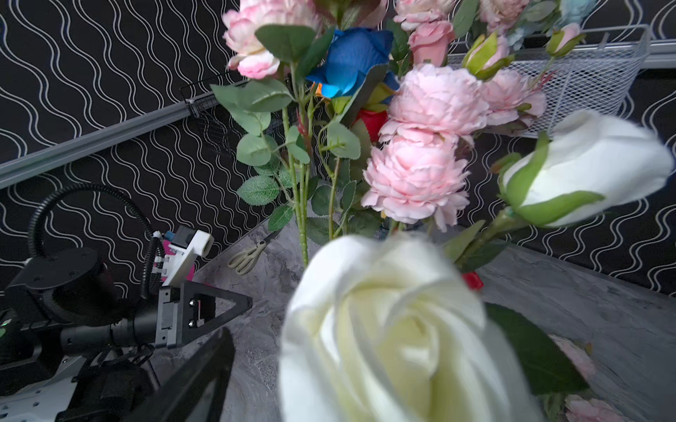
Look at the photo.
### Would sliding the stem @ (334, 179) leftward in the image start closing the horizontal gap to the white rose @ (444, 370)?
no

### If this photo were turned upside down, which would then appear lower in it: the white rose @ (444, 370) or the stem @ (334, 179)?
the stem

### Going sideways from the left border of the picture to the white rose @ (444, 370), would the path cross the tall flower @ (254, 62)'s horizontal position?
yes

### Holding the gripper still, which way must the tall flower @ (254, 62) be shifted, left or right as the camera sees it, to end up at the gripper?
right

